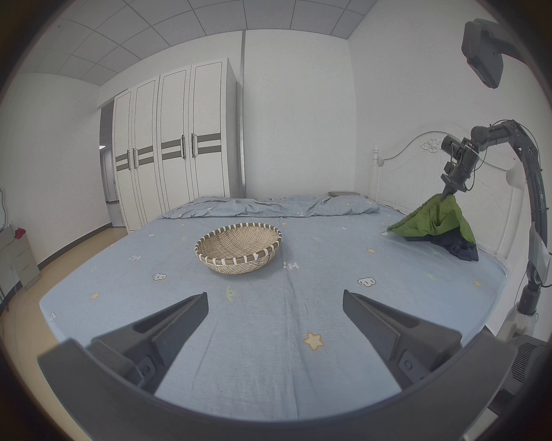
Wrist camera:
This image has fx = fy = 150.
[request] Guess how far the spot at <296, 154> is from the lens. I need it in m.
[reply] 1.82 m
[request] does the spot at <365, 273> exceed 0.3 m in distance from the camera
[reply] yes
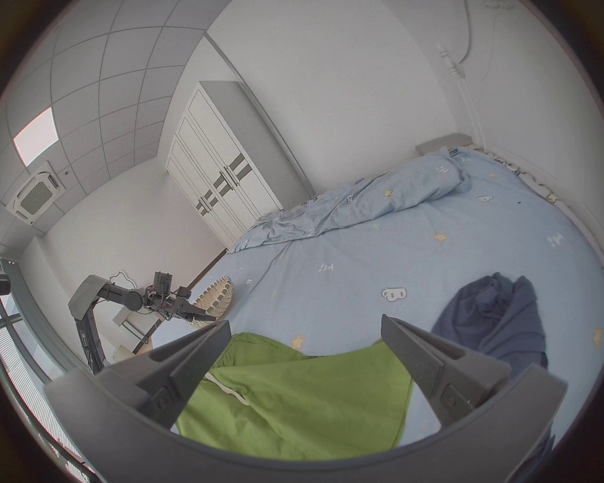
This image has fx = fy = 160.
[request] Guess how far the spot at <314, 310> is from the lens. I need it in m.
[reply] 0.39 m
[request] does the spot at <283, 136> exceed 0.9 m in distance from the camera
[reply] yes
